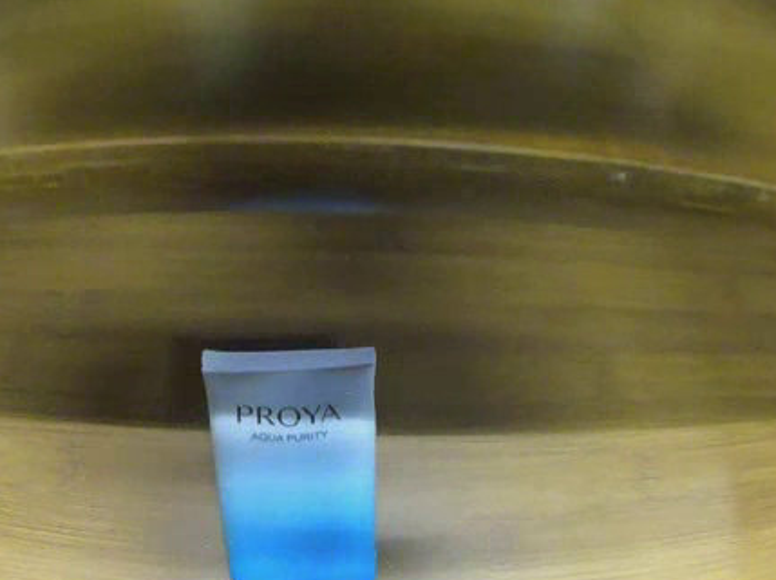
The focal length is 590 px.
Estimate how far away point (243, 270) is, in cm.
20.2
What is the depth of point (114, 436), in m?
0.17
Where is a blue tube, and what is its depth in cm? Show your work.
Location: (292, 570)
Edge pixels: (229, 557), (376, 557)
Apparent span = 376 - 229 = 147 px
True span ≈ 3.3 cm
Depth = focal length · true span / apparent span = 590 · 3.3 / 147 = 13.2 cm
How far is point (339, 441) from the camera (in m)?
0.12
